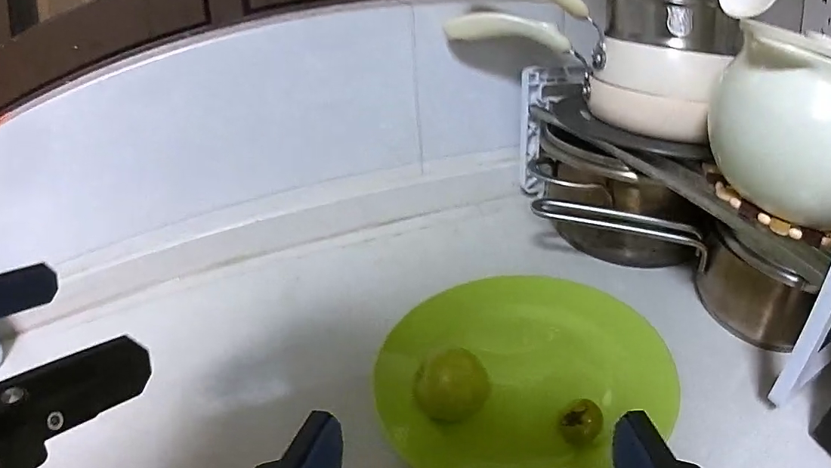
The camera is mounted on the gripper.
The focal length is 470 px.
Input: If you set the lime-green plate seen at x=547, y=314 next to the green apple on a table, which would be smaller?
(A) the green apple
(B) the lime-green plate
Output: A
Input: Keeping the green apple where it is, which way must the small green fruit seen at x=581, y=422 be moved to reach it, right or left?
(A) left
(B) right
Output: A
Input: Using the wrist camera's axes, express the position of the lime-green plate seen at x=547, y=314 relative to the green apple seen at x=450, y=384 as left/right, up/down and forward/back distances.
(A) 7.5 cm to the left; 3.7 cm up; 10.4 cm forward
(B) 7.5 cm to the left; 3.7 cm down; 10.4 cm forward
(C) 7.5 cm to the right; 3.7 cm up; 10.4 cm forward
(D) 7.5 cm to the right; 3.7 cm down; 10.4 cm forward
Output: C
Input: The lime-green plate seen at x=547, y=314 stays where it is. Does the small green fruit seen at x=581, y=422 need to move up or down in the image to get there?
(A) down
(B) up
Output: B
